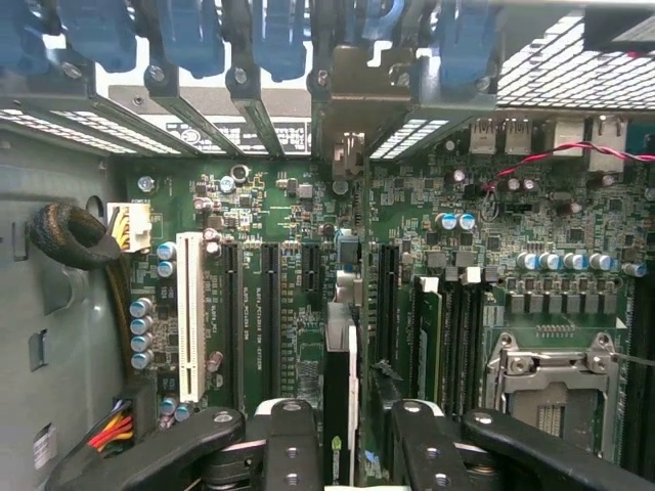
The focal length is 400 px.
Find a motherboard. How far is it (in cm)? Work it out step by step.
Pixel: (483, 286)
Endpoints: (133, 333), (632, 285)
Size in pixels = sqrt((632 - 133)^2 + (333 - 285)^2) = 501 px
True size ≈ 27.1 cm
Distance = focal length * true size / size in pixels = 400 * 27.1 / 501 = 21.6 cm
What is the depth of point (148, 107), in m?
0.12
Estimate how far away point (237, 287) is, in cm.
20.7
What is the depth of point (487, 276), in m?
0.20
